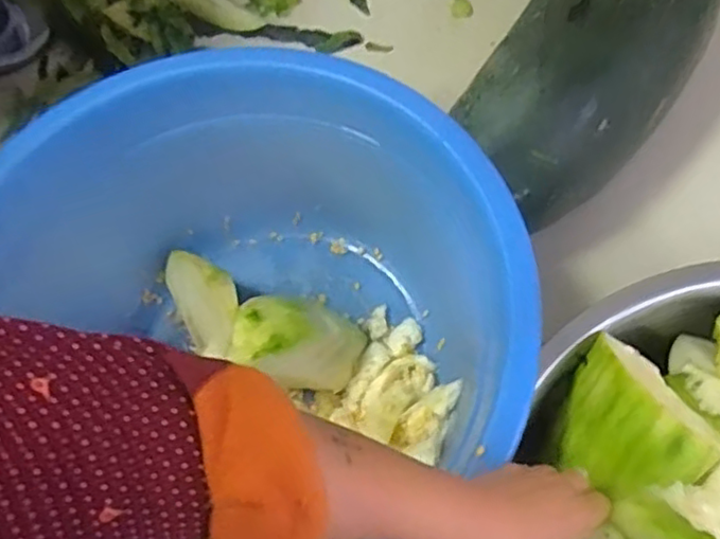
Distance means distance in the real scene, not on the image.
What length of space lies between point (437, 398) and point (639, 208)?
0.304 m

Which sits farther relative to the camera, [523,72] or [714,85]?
[714,85]

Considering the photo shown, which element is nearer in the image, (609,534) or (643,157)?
(609,534)

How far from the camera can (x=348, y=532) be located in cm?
35.0

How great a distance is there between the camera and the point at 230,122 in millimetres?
681

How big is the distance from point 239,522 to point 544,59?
0.488 m

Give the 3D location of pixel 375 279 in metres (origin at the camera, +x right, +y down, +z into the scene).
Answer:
(0.019, 0.011, 0.746)

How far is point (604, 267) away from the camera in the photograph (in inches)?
28.51

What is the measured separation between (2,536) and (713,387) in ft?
1.686

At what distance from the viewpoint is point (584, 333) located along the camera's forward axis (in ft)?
1.833

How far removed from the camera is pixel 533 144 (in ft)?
2.049

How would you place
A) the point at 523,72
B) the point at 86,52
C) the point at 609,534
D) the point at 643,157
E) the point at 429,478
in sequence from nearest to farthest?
the point at 429,478, the point at 609,534, the point at 523,72, the point at 643,157, the point at 86,52

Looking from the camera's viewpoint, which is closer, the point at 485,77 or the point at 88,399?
the point at 88,399

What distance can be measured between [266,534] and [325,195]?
486 mm

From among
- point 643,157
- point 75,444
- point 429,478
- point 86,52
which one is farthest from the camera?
point 86,52

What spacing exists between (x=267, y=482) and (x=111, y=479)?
0.193ft

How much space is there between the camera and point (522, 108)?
61.8 cm

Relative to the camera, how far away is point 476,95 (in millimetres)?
654

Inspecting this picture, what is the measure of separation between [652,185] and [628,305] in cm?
21.6

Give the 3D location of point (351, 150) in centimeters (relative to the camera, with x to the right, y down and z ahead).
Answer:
(-0.6, -11.6, 68.8)

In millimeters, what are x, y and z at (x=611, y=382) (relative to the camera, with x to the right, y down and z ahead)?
(194, 87, 511)

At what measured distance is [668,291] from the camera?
1.846 feet

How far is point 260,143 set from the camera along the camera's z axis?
2.299ft
